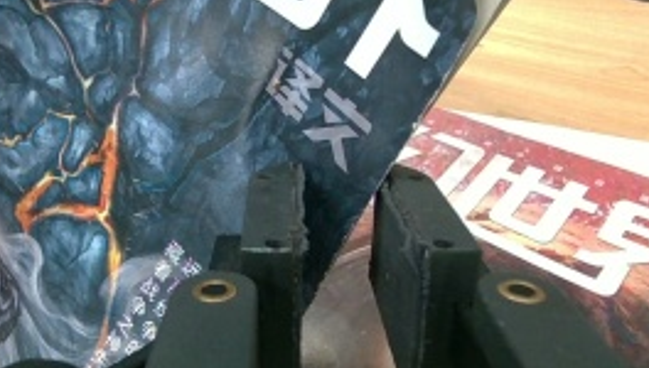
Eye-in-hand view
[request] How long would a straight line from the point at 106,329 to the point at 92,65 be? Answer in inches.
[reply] Around 2.4 in
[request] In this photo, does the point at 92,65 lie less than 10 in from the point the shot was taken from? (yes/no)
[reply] Yes
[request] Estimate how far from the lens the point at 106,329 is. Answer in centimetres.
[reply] Around 11.8 cm
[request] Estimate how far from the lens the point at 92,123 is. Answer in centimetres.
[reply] Around 11.8 cm
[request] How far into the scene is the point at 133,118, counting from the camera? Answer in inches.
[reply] Around 4.5 in
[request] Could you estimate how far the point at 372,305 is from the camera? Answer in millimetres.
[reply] Around 166 mm
